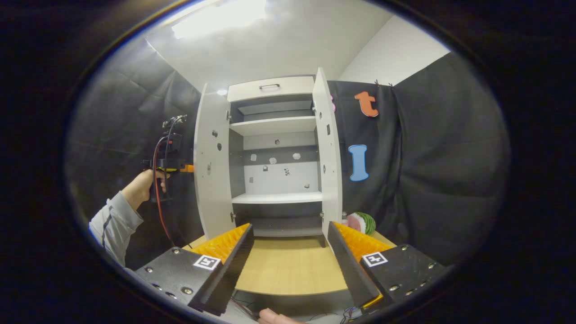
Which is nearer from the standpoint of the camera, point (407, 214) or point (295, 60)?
point (407, 214)

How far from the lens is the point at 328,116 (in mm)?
474

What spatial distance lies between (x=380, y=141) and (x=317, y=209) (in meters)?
0.83

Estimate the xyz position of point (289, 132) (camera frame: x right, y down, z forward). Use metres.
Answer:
(0.001, -0.266, 1.006)

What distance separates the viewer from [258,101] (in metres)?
0.78

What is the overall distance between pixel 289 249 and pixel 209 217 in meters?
0.50

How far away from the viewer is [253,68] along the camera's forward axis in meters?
2.09

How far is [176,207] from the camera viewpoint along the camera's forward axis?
2.748ft

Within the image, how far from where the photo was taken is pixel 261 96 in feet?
2.38

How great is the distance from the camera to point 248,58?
179.2 cm

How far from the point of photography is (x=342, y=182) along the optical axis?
3.540 feet

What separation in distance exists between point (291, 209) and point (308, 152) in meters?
0.50

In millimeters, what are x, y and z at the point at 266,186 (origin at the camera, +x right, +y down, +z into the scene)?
(-161, 175, 1021)

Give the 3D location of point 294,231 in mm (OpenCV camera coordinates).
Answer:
(35, 446, 774)

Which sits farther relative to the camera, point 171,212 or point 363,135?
point 363,135

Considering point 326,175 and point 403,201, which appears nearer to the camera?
point 326,175

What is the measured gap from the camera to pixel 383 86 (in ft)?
3.35

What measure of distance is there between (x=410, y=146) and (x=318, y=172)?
85.2 centimetres

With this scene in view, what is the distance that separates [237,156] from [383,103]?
135.3cm

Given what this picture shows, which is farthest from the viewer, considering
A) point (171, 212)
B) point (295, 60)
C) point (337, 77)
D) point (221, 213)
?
point (337, 77)

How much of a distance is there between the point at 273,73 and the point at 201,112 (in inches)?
104.89

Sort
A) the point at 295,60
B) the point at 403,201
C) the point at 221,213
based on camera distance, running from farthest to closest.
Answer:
the point at 295,60 > the point at 403,201 > the point at 221,213

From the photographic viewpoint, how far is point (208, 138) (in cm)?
53.5
